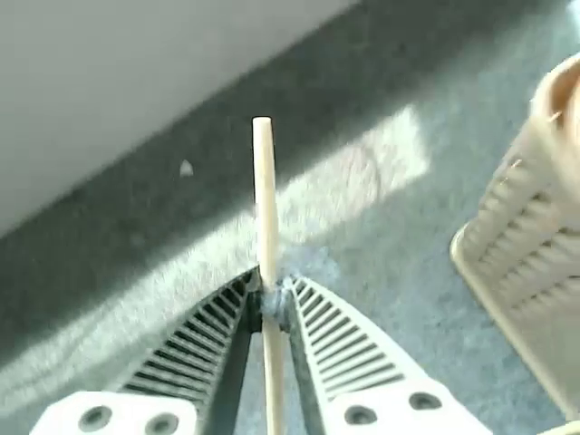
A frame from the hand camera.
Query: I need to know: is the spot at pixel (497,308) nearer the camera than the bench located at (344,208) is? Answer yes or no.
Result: Yes
